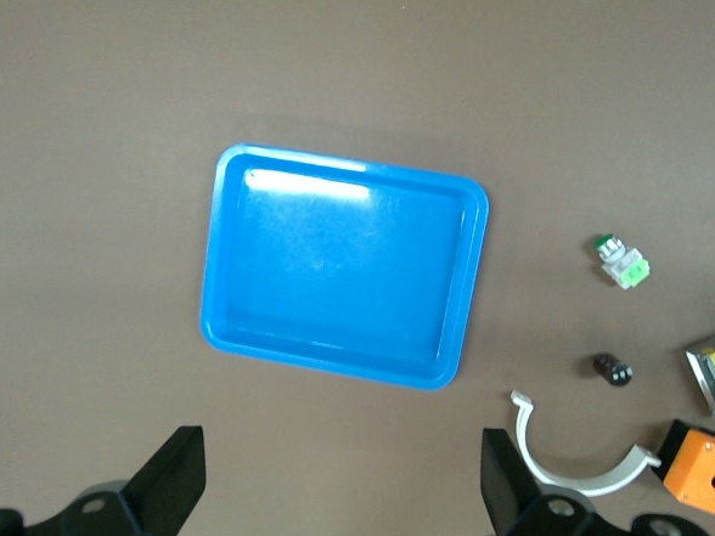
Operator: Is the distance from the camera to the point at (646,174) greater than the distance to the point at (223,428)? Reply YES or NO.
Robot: NO
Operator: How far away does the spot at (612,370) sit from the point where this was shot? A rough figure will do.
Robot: 54cm
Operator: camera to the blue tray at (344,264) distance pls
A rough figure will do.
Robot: 61cm
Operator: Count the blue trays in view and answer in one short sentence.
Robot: There is one blue tray.
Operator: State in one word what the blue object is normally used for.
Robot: Holding
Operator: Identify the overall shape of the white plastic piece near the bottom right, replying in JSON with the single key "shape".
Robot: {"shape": "arc"}
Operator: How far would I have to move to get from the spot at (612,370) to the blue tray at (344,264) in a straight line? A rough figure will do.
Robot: 35cm
